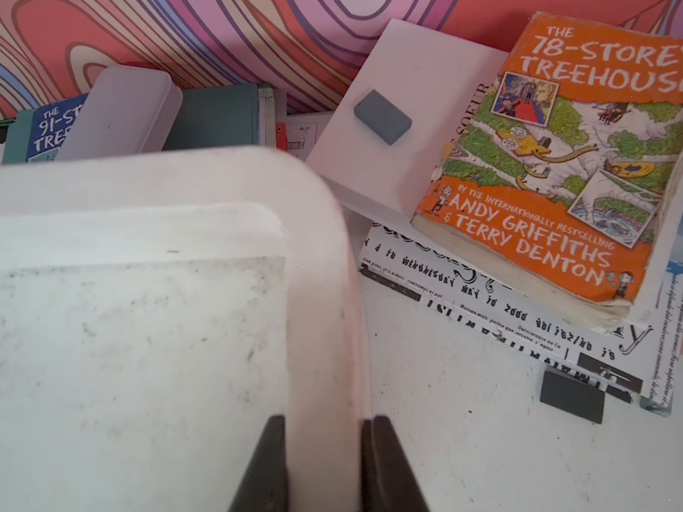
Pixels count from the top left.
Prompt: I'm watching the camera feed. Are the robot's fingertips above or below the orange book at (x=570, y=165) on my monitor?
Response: Below

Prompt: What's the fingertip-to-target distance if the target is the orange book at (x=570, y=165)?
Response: Roughly 22.9 cm

